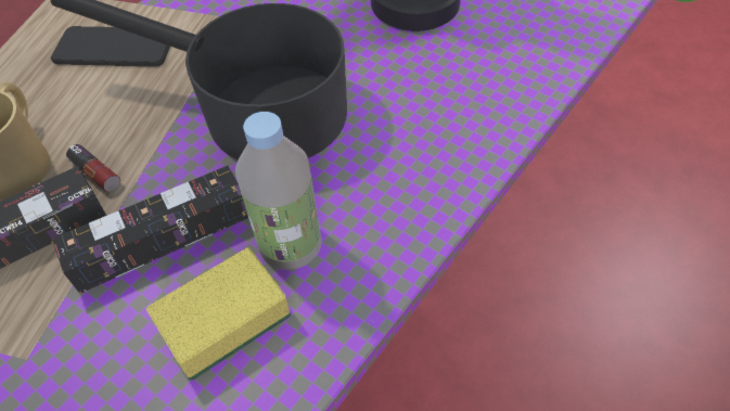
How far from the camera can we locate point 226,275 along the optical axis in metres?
0.601

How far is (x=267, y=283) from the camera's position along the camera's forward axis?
59.4 centimetres

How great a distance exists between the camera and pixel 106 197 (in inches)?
28.00

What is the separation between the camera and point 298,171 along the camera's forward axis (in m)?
0.556

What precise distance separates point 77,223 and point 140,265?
8.7cm

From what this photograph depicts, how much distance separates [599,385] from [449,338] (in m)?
0.299

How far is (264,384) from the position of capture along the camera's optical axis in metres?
0.578

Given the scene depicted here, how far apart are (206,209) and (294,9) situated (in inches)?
10.45

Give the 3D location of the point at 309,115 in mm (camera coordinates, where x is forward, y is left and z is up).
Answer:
(684, 58, 95)

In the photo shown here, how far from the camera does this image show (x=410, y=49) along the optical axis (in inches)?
33.08

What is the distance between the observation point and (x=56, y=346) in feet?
1.999

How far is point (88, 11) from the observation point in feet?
2.388

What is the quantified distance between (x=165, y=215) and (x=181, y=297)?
0.095 m

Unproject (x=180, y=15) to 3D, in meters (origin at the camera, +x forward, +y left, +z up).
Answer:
(0.898, 0.253, 0.261)

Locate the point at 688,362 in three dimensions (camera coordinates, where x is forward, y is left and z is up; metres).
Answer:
(1.254, -0.635, -0.309)

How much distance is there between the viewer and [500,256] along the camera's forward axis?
4.653 feet
